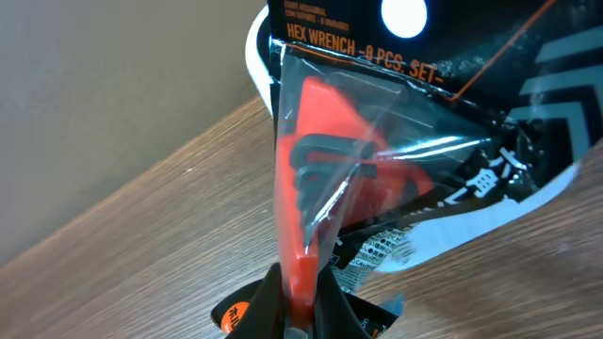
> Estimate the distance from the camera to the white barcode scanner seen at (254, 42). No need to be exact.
About 0.15 m.
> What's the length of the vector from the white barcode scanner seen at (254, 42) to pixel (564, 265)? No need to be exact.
About 0.17 m.
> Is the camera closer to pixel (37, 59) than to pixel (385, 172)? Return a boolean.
False
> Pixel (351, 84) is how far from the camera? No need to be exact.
About 0.10 m.
